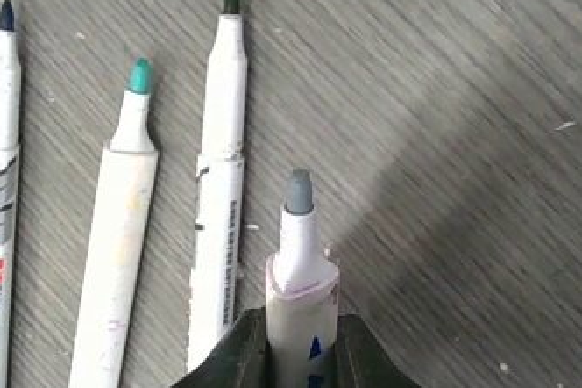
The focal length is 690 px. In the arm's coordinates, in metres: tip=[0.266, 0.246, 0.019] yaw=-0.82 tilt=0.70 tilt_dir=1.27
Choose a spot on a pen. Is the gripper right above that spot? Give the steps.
Pen: pixel (225, 88)
Going straight down, the gripper lands at: (318, 312)
Offset right in the image ≈ -0.017 m
Offset up in the image ≈ 0.050 m
Image right, in the arm's axes = (cos(yaw), sin(yaw)) = (cos(-0.82), sin(-0.82)) = (0.682, -0.731)
Image up, in the arm's axes = (-sin(yaw), cos(yaw)) = (0.731, 0.682)
Move = offset right × image right + offset up × image up = -0.017 × (0.682, -0.731) + 0.050 × (0.731, 0.682) = (0.025, 0.047) m
Goal = tip + move = (0.266, 0.246) + (0.025, 0.047) = (0.291, 0.293) m
Distance to move = √(0.025² + 0.047²) = 0.053 m
Lined up (within 0.02 m)? 0.053 ≥ 0.02, so no
